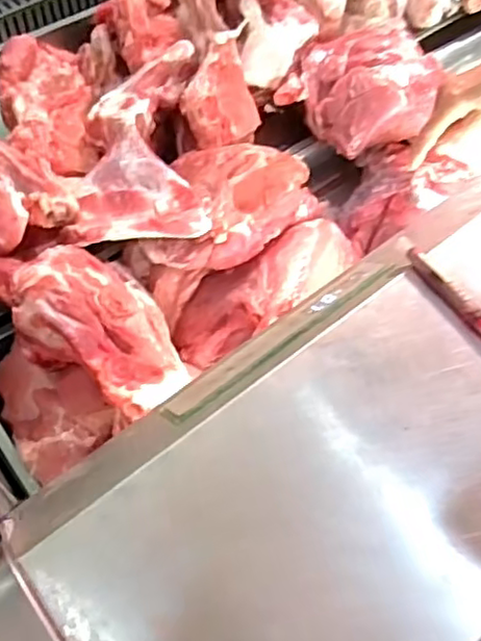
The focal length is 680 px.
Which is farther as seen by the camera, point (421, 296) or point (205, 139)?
point (205, 139)

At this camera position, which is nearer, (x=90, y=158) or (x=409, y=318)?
(x=409, y=318)

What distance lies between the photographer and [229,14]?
0.897 metres

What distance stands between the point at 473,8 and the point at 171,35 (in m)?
0.468

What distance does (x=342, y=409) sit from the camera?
0.395m

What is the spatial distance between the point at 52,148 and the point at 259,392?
0.531m

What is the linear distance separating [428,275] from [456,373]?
67 millimetres

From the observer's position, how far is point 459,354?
0.416 m

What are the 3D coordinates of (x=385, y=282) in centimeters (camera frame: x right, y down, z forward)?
(9.5, -2.5, 44.3)

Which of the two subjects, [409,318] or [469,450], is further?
[409,318]

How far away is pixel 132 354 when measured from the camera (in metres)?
0.616

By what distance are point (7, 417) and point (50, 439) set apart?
6.6 cm

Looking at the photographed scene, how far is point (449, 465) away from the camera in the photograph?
385 mm

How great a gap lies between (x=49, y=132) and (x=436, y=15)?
0.605 m

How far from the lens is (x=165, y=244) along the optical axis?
0.711 meters

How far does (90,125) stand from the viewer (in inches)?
31.99

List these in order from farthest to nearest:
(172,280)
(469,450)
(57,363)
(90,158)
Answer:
(90,158) > (172,280) > (57,363) > (469,450)

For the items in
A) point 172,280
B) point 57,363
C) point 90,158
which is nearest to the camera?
point 57,363

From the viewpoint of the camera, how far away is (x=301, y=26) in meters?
0.874

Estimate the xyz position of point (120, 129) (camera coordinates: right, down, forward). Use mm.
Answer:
(-137, -218, 774)

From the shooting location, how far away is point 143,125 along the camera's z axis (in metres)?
0.782

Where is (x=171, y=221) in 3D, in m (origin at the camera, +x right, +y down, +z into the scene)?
(-0.070, -0.101, 0.690)

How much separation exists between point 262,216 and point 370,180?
0.206 meters
